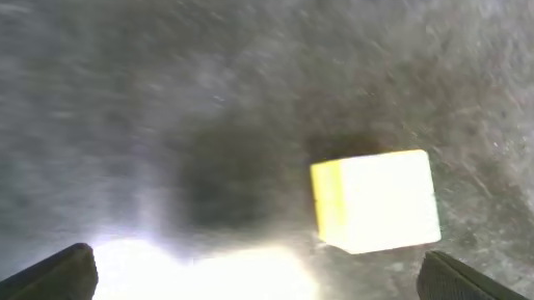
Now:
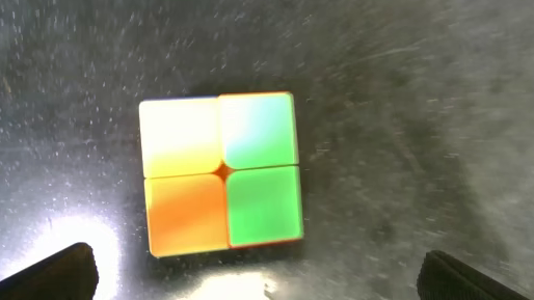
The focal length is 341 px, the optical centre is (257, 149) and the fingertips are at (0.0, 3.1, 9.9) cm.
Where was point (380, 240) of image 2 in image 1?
[467, 247]
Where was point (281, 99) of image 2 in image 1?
[420, 154]
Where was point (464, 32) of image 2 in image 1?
[515, 94]
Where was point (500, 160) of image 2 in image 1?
out of view
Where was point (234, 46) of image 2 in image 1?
[358, 112]
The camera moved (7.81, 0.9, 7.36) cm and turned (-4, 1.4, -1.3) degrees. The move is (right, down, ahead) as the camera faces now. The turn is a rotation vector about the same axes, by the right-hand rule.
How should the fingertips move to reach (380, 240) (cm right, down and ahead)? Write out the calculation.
In image 1: (467, 247)
Lens distortion: small
Corrected for the turn = (467, 247) rotated by (4, -1.4, 1.3) degrees = (450, 225)
Parallax in x = 450 − 380 = 70 px
Pixels from centre = 450 − 257 = 193 px
Depth = (focal length × move right − pixels from centre × move ahead) ÷ parallax = (341 × 7.81 − 193 × 7.36) ÷ 70 = (2663.21 − 1420.48) ÷ 70 = 1242.73 ÷ 70 = 17.8 cm
Right of the camera = (x − centre x) × depth ÷ focal length = (380 − 257) × 17.8 ÷ 341 = 6.4 cm
Down from the camera = (y − centre y) × depth ÷ focal length = (240 − 149) × 17.8 ÷ 341 = 4.8 cm
Offset = (right, down, depth) − fingertips = (6.4, 4.8, 17.8) − (0.0, 3.1, 9.9) = (6.4, 1.7, 7.9) cm
If I closed now, would that point be between the fingertips? no
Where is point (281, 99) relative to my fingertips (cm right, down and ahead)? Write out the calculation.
In image 1: (420, 154)
Lens distortion: small
Corrected for the turn = (420, 154) rotated by (4, -1.4, 1.3) degrees = (410, 134)
Parallax in x = 410 − 281 = 129 px
Pixels from centre = 410 − 257 = 153 px
Depth = (focal length × move right − pixels from centre × move ahead) ÷ parallax = (341 × 7.81 − 153 × 7.36) ÷ 129 = (2663.21 − 1126.08) ÷ 129 = 1537.13 ÷ 129 = 11.9 cm
Right of the camera = (x − centre x) × depth ÷ focal length = (281 − 257) × 11.9 ÷ 341 = 0.8 cm
Down from the camera = (y − centre y) × depth ÷ focal length = (99 − 149) × 11.9 ÷ 341 = -1.7 cm
Offset = (right, down, depth) − fingertips = (0.8, -1.7, 11.9) − (0.0, 3.1, 9.9) = (0.8, -4.8, 2.0) cm
If I closed now, would that point be between the fingertips? no
